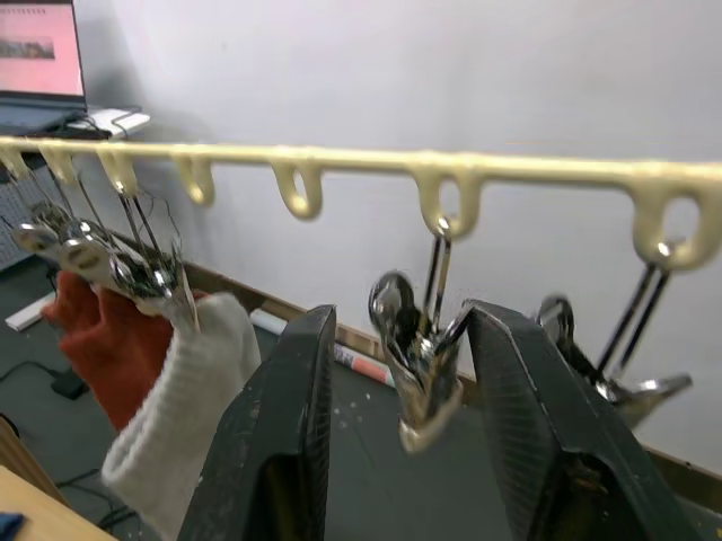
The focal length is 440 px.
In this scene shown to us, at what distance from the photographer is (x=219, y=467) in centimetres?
6.0

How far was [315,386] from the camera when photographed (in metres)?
0.072

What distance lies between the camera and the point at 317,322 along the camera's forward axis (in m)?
0.089

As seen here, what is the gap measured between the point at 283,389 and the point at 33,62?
1.313 meters

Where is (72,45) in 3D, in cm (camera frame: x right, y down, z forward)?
(-63.9, -50.8, 97.5)

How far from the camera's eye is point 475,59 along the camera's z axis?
682mm

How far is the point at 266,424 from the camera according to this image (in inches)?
2.53

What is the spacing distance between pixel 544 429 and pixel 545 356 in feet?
0.044

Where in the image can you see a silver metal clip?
(416,344)

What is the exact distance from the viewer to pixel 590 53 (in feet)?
1.993

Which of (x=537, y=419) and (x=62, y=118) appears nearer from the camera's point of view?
(x=537, y=419)

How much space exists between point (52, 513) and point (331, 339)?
320 mm

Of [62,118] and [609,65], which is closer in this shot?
[609,65]

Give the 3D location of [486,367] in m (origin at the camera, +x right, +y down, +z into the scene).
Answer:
(0.026, 0.020, 0.091)

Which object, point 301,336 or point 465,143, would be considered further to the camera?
point 465,143

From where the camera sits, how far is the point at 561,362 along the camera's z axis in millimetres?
72

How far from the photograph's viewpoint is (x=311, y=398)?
0.226 ft

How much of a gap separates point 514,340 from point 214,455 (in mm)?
52
